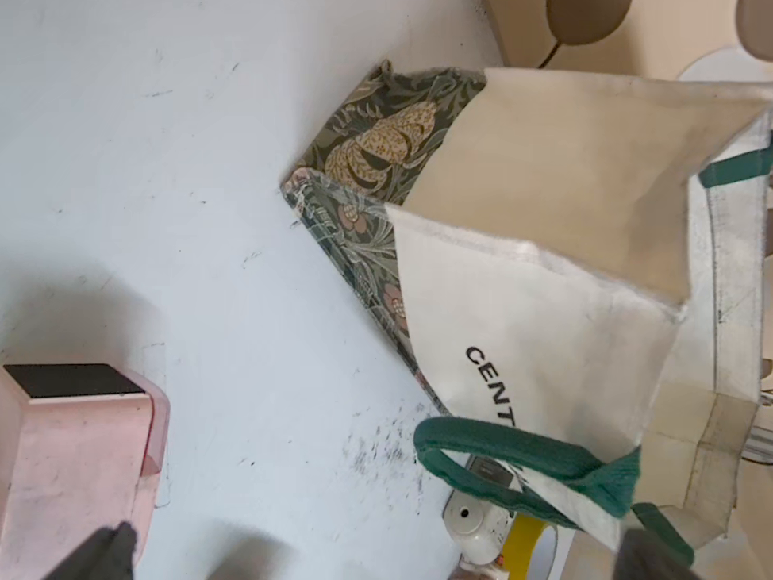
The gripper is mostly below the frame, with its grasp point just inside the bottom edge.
Along the gripper's pointing direction, the pink sharpener at (67, 458) lies ahead of the fingertips by 8.9cm.
The lateral move that lines the hand up with the bag at (500, 203) is 6.0cm to the right.
To be level with the bag at (500, 203), the gripper must still advance 17.6cm.
The side-to-side move that centers the gripper on the pink sharpener at (67, 458) is 11.9cm to the left.
